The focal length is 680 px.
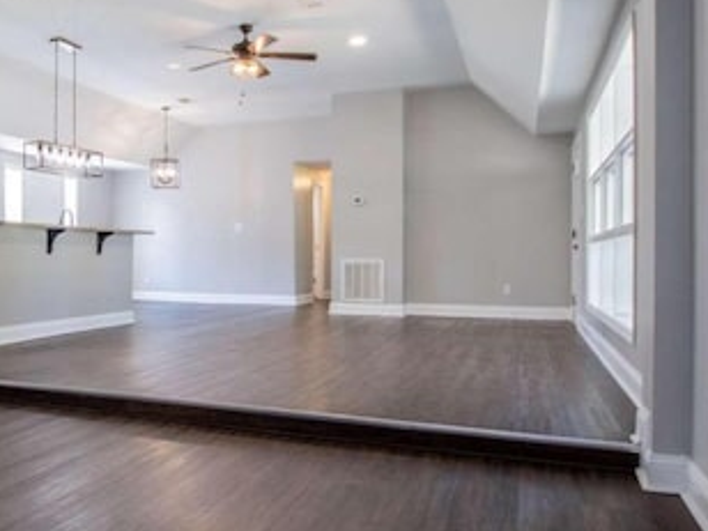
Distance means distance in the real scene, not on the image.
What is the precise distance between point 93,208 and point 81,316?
4424mm

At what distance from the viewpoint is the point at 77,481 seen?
8.13 ft

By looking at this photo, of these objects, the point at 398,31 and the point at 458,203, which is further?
the point at 458,203

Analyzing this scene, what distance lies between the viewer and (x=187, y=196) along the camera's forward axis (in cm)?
1068

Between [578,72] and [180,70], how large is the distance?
13.3ft

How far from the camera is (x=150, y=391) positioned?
3693 millimetres

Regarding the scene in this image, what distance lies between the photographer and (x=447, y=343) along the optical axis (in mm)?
6374

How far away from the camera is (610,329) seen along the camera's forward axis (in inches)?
217

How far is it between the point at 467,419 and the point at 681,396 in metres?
0.93

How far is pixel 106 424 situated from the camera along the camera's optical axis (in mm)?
3389

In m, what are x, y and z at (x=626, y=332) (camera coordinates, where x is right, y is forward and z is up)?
(1.67, 4.78, -0.42)

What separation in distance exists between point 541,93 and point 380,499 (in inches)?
202

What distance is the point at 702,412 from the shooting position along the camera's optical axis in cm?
261

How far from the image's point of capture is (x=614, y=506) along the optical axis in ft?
8.58

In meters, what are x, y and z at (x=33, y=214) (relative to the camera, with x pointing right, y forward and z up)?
(-4.71, 9.23, 0.75)

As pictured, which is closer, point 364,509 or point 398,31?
point 364,509

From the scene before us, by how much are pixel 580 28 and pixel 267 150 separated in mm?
6057

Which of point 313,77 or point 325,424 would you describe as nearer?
point 325,424

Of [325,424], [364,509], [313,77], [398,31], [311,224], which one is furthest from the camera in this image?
[311,224]

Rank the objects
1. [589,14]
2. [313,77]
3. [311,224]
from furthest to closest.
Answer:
[311,224] → [313,77] → [589,14]

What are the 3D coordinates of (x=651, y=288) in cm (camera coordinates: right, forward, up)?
(107, 280, -8)

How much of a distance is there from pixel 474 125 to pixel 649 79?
6.39 m

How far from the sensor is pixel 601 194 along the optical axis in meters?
6.44
